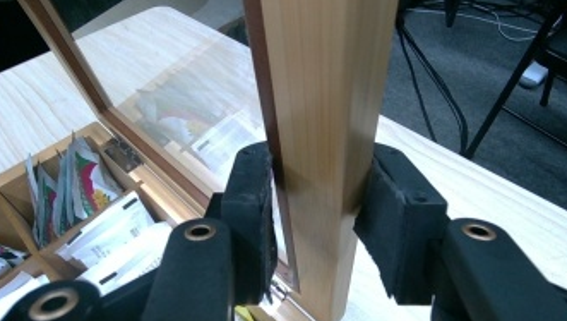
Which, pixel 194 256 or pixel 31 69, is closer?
pixel 194 256

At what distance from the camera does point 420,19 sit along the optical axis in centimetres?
172.5

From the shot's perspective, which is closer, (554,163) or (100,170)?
(100,170)

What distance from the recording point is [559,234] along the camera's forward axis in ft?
0.983

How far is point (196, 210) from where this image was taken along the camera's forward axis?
0.754 feet

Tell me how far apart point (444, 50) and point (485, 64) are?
172 mm

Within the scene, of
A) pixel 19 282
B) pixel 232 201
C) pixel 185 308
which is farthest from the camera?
pixel 19 282

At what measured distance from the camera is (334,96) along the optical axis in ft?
0.221

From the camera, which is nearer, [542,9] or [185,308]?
[185,308]

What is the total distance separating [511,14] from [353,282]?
1.956 metres

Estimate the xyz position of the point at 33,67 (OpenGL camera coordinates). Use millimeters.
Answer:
(-316, 117, -464)

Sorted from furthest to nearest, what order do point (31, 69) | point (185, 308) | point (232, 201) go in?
point (31, 69) > point (232, 201) > point (185, 308)

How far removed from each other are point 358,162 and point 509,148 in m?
1.328

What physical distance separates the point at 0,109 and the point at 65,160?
237 millimetres

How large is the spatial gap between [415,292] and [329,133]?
39mm

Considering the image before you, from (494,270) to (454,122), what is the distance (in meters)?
1.360

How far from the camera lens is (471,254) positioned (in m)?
0.063

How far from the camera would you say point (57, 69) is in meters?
0.459

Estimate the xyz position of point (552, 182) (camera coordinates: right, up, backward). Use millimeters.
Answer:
(810, -67, -1115)

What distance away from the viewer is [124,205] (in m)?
0.237

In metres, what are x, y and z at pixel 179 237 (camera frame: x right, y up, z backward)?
(-0.019, -0.014, -0.068)

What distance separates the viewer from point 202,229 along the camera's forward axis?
0.239 feet

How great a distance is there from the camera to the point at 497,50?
1546 mm
